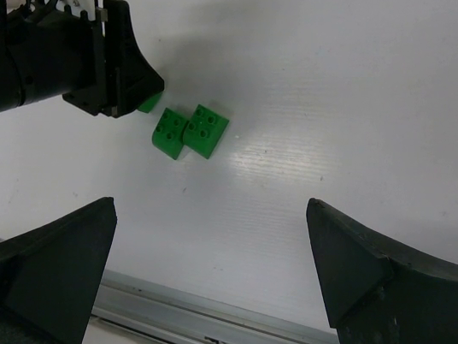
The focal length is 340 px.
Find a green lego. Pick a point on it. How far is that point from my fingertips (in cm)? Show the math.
Where the fingertips would meet: pixel (209, 206), depth ≈ 14.9 cm
Green lego: pixel (207, 127), depth ≈ 34.0 cm
Ahead = object depth − fingertip depth = 34.0 − 14.9 = 19.1 cm
Right of the fingertips ≈ -1.0 cm
Down from the fingertips ≈ -5.6 cm
Total distance = √(ahead² + right² + down²) = √(19.1² + (-1.0)² + (-5.6)²) = 19.9 cm
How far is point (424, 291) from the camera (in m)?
0.062
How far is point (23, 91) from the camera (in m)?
0.226
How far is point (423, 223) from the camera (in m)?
0.271
